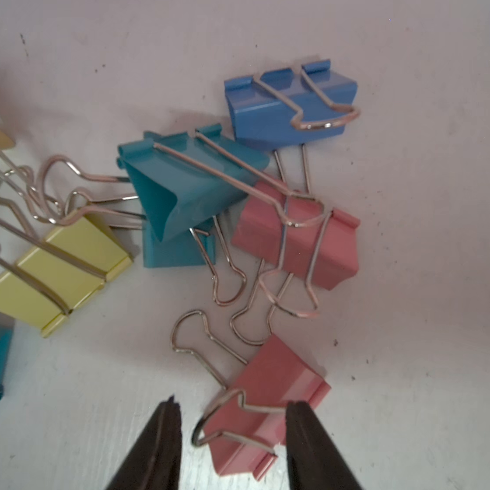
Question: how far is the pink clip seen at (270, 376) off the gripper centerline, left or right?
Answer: Right 0.5 inches.

